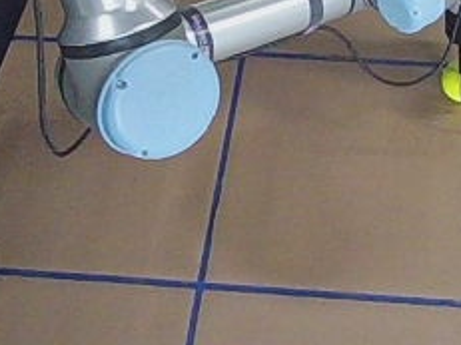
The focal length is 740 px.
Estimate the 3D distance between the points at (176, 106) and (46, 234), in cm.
51.1
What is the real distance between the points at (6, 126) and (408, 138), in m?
0.634
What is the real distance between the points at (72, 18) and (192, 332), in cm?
50.7
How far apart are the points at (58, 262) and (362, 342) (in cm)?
44.2
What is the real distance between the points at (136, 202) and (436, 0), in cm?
53.9
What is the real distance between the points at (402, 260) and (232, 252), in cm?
24.2
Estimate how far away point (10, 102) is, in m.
1.191
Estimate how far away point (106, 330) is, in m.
0.991
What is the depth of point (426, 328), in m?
0.990
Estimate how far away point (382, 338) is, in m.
0.983
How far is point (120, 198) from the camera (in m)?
1.100
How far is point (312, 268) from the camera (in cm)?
104.0
